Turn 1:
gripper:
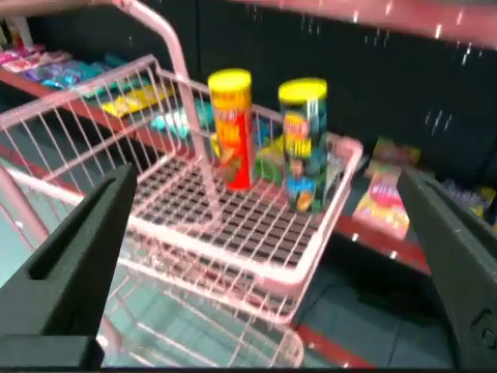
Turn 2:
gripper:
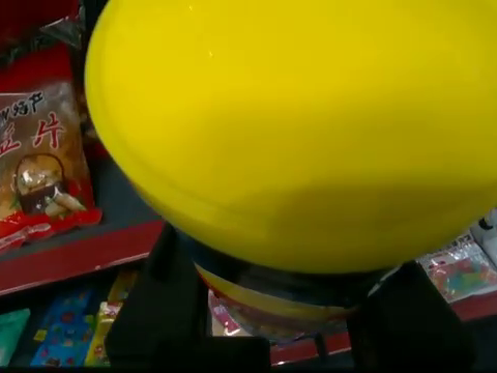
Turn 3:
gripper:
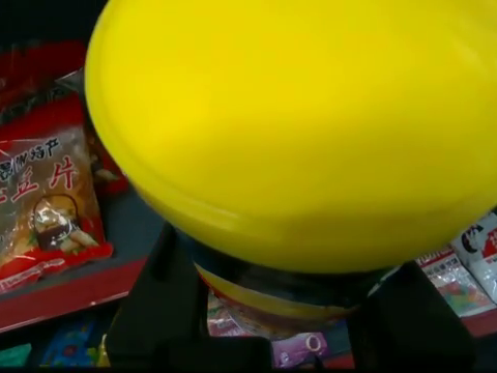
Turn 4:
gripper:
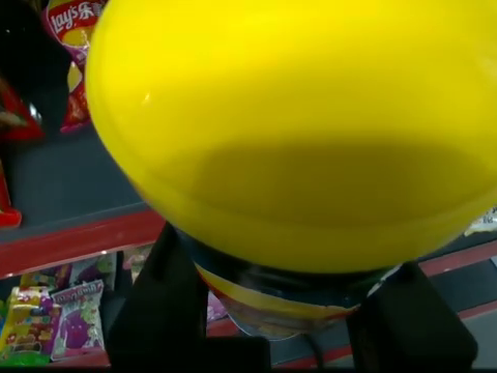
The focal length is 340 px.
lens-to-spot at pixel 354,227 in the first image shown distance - 72.9 cm.
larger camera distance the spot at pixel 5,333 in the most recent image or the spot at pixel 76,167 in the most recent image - The spot at pixel 5,333 in the most recent image.
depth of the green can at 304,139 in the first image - 50.4 cm.
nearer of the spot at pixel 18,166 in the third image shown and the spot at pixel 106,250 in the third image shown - The spot at pixel 106,250 in the third image shown.
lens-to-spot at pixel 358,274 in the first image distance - 108.3 cm.
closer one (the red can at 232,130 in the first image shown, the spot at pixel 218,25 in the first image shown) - The red can at 232,130 in the first image shown.
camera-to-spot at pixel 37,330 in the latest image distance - 68.4 cm.
